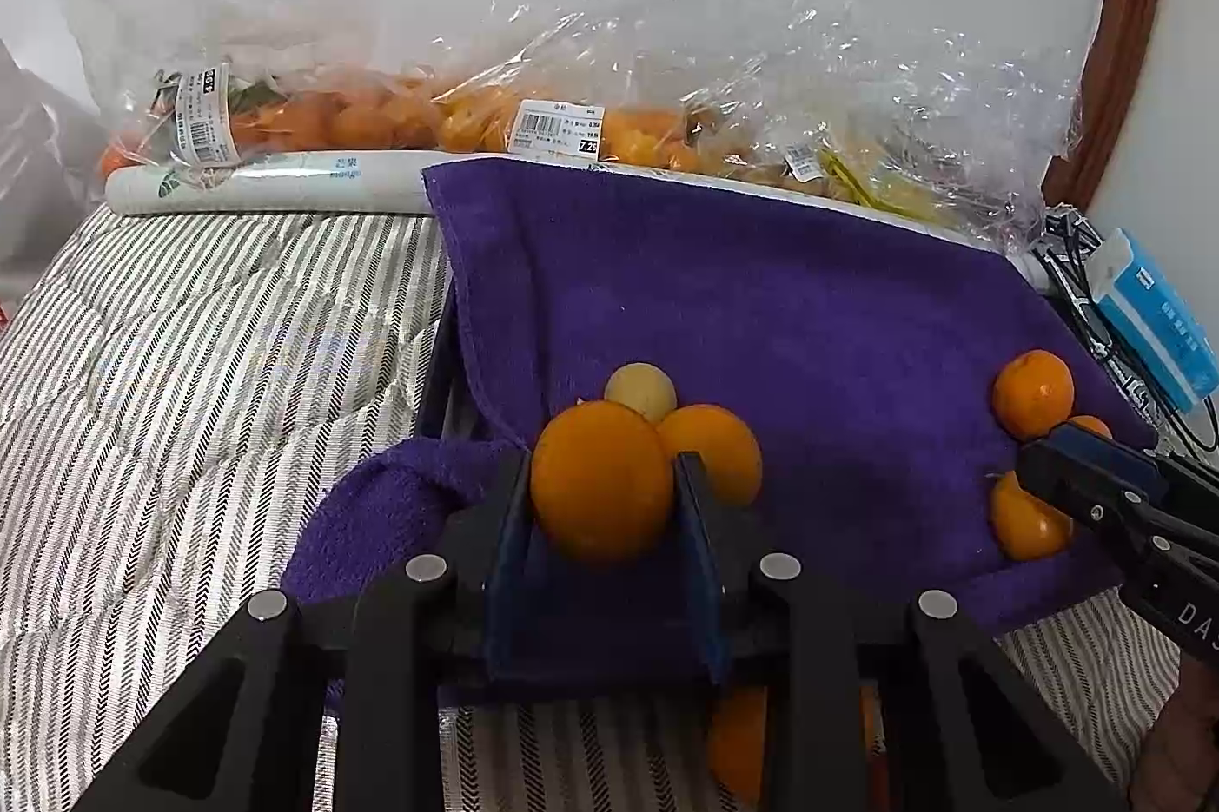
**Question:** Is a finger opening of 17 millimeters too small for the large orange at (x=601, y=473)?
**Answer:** Yes.

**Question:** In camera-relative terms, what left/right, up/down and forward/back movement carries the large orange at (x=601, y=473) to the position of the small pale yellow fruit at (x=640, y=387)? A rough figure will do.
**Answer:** 12 millimeters right, 10 millimeters up, 61 millimeters forward.

